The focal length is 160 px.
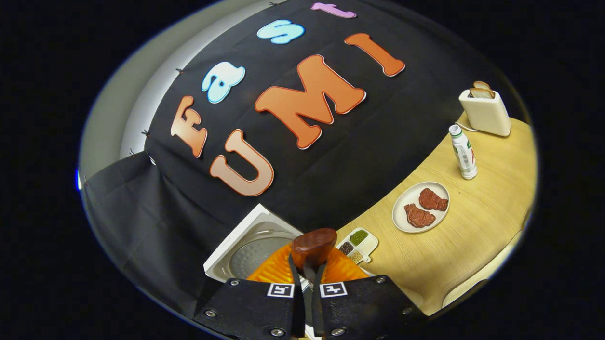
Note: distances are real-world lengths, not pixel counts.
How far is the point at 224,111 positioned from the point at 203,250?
0.734 meters

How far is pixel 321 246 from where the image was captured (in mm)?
87

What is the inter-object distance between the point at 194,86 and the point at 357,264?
1.078 m

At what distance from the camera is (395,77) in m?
0.421

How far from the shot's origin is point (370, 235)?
0.440 m

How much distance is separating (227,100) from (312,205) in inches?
25.44

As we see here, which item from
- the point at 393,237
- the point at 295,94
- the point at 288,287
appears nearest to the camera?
the point at 288,287

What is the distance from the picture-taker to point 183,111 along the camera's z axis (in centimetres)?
54.2

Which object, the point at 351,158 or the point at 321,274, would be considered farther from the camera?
the point at 351,158

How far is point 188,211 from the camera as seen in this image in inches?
25.70

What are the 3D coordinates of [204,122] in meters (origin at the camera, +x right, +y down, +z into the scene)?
(-0.446, -0.248, 0.563)

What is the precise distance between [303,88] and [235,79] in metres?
0.295

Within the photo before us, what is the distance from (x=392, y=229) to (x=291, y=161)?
0.467 metres

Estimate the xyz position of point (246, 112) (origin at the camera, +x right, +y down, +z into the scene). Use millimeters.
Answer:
(-224, -258, 540)

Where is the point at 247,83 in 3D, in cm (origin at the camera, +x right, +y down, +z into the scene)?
(-22.4, -39.4, 49.1)

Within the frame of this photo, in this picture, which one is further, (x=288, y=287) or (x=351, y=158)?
(x=351, y=158)

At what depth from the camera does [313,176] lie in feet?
2.045

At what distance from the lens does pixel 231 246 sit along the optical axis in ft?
0.693

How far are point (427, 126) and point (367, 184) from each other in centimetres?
41.8

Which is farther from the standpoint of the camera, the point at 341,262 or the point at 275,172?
the point at 275,172

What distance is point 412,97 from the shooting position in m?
0.441

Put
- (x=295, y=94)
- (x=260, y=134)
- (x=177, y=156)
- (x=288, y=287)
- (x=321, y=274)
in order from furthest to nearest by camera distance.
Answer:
(x=177, y=156) → (x=260, y=134) → (x=295, y=94) → (x=321, y=274) → (x=288, y=287)

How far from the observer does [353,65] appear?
0.428m
